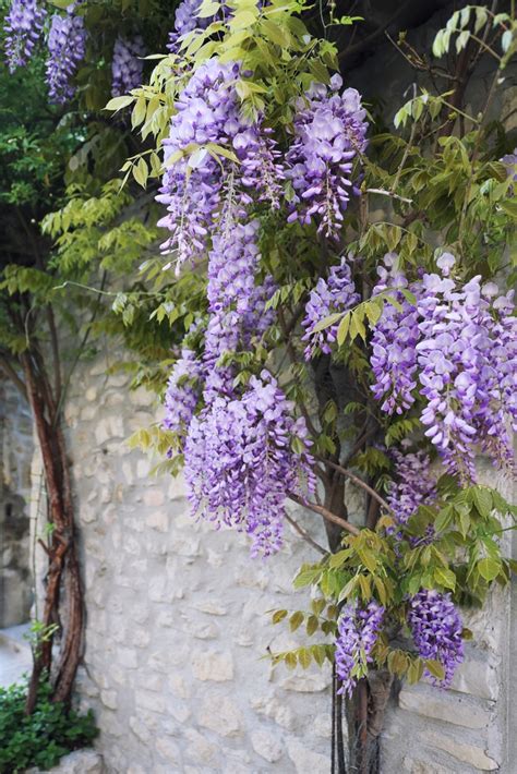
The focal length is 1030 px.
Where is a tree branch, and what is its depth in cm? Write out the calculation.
Pixel: (357, 482)
Edge pixels: (316, 455), (391, 509)
Apparent size = √((391 - 316)² + (509 - 455)²) = 92 px
Real size ≈ 15.3 cm
Depth = focal length × real size / apparent size = 1030 × 15.3 / 92 = 171.3 cm
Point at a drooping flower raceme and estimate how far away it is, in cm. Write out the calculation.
Pixel: (205, 174)
Edge pixels: (199, 253), (227, 63)
Apparent size = √((227 - 199)² + (253 - 63)²) = 192 px
Real size ≈ 27.6 cm
Depth = focal length × real size / apparent size = 1030 × 27.6 / 192 = 148.1 cm
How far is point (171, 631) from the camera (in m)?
2.40
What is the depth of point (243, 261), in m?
1.62
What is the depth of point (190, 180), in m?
1.51
